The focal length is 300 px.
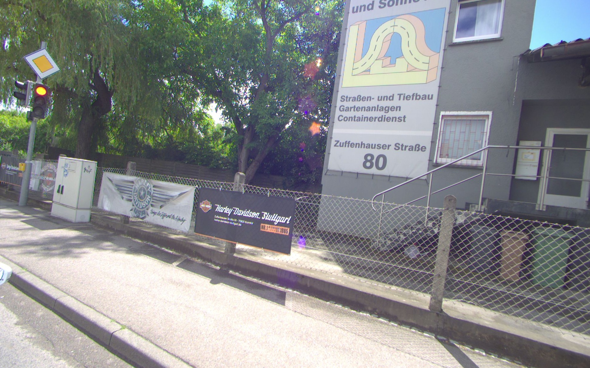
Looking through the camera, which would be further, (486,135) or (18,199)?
(18,199)

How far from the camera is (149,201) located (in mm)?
5985

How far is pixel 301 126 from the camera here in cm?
1535

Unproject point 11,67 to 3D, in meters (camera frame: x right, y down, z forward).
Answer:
(-13.49, -5.67, 14.35)

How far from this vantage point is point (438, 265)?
253 inches

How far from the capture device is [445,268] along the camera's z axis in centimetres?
629

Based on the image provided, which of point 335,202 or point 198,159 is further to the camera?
point 198,159

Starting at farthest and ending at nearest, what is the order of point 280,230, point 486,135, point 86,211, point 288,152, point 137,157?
point 137,157
point 288,152
point 486,135
point 86,211
point 280,230

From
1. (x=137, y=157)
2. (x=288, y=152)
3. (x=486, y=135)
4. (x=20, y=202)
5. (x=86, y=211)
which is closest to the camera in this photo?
(x=86, y=211)

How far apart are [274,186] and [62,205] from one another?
11.2 m

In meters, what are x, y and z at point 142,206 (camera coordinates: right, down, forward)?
(-3.09, 0.28, 6.09)

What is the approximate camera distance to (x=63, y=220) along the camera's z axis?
680cm

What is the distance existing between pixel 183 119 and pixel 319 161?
1145 centimetres

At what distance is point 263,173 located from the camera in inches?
705

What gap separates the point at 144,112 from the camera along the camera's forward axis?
55.6ft

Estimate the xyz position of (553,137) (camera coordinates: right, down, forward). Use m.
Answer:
(6.36, -1.31, 7.50)

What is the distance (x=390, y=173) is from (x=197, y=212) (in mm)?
5800

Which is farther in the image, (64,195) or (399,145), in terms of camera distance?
(399,145)

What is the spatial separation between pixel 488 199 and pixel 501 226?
1738 mm

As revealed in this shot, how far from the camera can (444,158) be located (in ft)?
27.6

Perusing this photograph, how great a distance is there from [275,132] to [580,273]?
13365mm

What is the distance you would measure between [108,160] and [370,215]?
18536 millimetres

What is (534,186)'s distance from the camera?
25.0 feet
